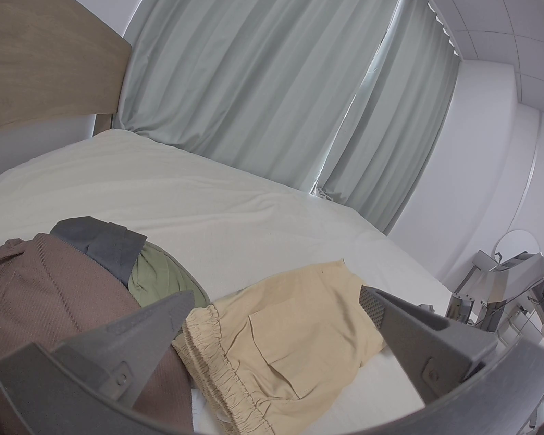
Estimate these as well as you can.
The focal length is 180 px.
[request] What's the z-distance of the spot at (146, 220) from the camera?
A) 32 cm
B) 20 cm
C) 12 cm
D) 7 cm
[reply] A
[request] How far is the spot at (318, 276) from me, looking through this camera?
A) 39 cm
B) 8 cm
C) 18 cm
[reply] A
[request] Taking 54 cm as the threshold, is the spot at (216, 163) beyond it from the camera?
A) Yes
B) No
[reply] A
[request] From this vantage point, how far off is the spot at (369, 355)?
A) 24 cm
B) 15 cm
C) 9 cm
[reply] A
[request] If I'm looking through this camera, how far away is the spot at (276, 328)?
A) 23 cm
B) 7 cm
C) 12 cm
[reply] A
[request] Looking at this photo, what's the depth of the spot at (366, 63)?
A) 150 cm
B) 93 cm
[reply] B
